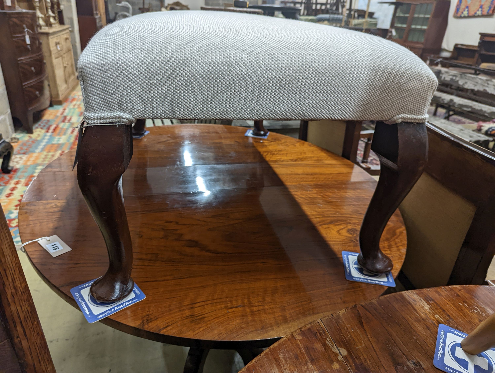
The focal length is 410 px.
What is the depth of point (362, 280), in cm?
81.8
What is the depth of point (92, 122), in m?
0.592
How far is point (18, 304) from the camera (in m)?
0.453
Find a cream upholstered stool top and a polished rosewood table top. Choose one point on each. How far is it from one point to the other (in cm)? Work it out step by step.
Cream upholstered stool top: at (242, 90), depth ~ 63.5 cm
Polished rosewood table top: at (218, 234), depth ~ 95.0 cm
Gap in the image plane ~ 27.0 cm
Depth gap = 95.0 - 63.5 = 31.5 cm
Distance = sqrt(gap in the image plane**2 + depth gap**2) = sqrt(27.0**2 + 31.5**2) = 41.5 cm
